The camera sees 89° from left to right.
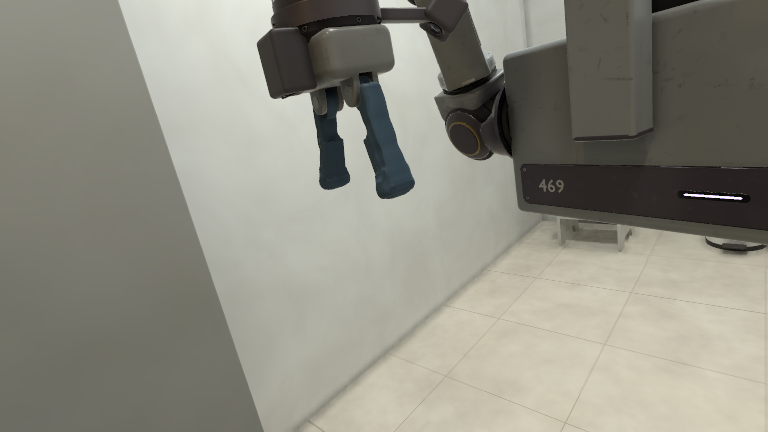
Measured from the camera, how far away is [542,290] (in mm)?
2004

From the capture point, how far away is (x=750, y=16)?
29.5 centimetres

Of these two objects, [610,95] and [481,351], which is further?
[481,351]

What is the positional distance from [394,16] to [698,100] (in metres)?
0.278

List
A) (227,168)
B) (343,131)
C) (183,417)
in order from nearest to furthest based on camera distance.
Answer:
(183,417)
(227,168)
(343,131)

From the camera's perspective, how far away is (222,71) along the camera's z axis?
1156mm

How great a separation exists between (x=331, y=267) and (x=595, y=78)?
124.4 cm

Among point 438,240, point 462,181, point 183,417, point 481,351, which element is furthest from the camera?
point 462,181

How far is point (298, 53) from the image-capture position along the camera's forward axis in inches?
8.99

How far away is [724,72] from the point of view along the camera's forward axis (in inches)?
12.50

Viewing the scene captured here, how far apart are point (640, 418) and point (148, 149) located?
4.826 feet

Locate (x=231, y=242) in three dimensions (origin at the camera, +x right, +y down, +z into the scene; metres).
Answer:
(-0.470, 0.082, 1.201)

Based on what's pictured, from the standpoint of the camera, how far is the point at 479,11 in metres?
2.178

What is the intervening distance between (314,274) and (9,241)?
1.004 m

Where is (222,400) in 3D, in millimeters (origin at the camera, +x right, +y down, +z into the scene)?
(-278, 317, 670)

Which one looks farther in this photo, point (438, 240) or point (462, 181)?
point (462, 181)

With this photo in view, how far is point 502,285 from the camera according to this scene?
213.3cm

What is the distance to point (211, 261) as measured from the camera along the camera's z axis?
45.62 inches

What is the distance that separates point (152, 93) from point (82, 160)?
606 millimetres

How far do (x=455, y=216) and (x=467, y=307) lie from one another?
18.85 inches

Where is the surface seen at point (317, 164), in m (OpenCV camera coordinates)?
(-0.243, -0.188, 1.422)

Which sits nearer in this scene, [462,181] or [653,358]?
[653,358]

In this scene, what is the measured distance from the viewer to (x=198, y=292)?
24.88 inches
